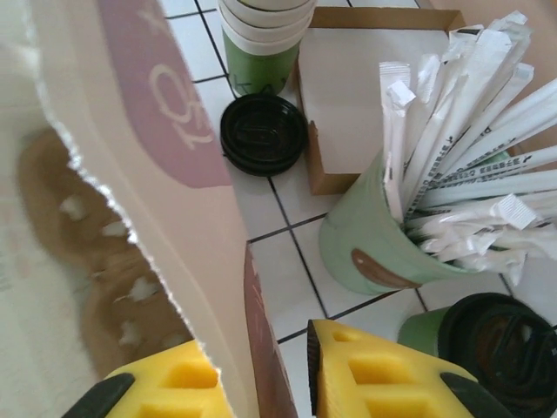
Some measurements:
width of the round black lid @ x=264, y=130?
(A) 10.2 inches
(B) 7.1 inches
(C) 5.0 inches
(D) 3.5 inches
D
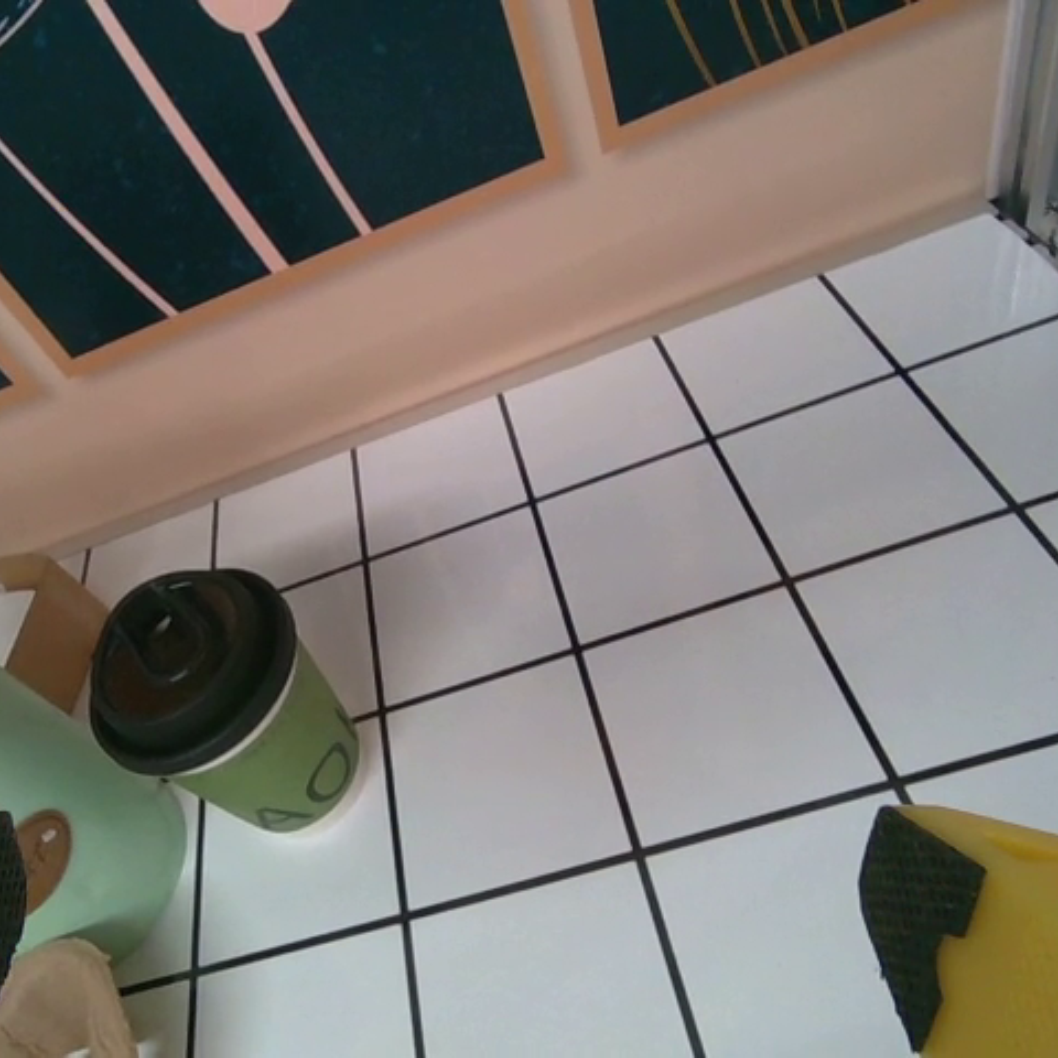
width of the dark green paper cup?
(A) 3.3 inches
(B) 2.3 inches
A
